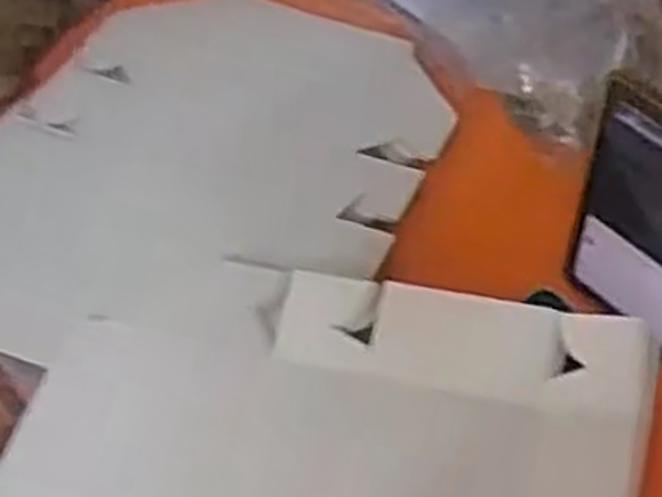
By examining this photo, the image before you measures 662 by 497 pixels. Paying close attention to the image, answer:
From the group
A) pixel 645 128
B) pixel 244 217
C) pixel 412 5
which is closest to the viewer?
pixel 645 128

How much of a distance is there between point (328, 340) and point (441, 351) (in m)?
0.07

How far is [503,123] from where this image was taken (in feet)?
2.55

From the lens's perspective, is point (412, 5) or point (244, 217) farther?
point (412, 5)

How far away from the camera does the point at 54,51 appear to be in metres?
0.93

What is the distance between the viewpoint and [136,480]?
0.63 metres

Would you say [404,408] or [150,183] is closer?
[404,408]

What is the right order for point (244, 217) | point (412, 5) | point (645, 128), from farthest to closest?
point (412, 5)
point (244, 217)
point (645, 128)

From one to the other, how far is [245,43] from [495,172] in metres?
0.23

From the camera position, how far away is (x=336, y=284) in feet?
2.27

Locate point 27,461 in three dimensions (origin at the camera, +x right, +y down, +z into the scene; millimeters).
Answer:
(-160, 114, 639)

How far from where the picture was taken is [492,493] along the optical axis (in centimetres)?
61.0

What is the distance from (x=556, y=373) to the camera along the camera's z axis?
24.93 inches

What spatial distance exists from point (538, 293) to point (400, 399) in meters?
0.12

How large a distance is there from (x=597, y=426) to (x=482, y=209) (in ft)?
0.63

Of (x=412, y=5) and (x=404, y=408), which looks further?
(x=412, y=5)

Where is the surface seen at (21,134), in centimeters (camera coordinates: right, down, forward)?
(-21.8, -8.3, 83.9)

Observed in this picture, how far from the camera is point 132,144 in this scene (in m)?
0.81

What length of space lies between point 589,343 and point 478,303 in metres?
0.07

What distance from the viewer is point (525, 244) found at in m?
0.72

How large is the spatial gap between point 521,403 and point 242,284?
195mm

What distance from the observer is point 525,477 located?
0.61 meters

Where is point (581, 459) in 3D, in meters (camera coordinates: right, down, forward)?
(0.141, 0.119, 0.605)
